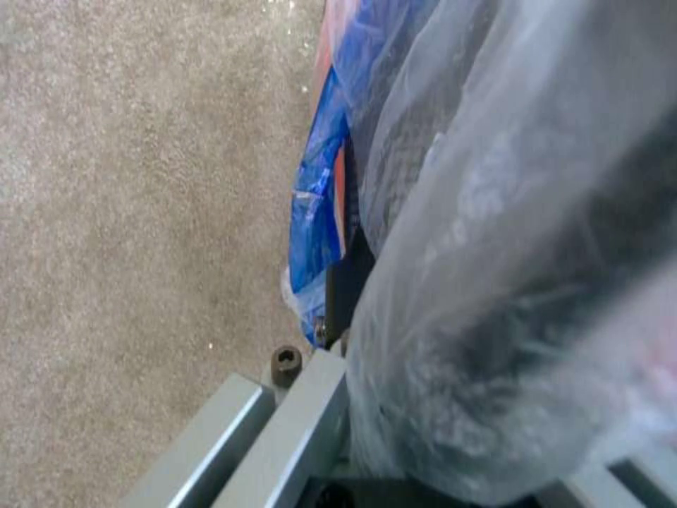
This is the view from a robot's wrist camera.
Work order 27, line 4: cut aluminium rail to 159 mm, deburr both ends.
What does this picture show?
A close-up of crinkled, see-through wrapping and a strip of shiny blue material beside metal bars and a dark bolt, above a speckled beige-brown surface.
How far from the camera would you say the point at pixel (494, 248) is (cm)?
~5.7 centimetres
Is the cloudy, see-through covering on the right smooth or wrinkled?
It is wrinkled.
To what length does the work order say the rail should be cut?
159 mm
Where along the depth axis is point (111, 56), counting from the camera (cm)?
~31.4 centimetres
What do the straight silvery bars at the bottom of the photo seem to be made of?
Metal, probably aluminium
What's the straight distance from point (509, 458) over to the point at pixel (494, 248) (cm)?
~2.7 centimetres
